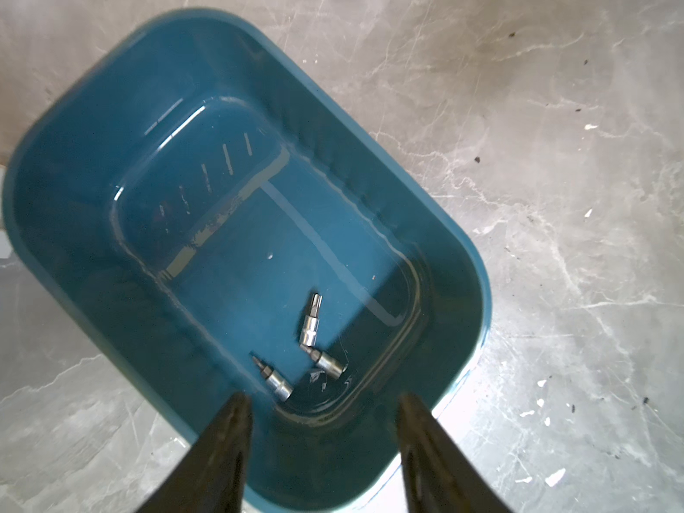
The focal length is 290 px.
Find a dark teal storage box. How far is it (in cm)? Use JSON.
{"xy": [200, 197], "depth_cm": 21.2}
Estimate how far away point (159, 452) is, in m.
0.199
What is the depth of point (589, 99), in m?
0.242
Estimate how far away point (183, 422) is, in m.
0.137
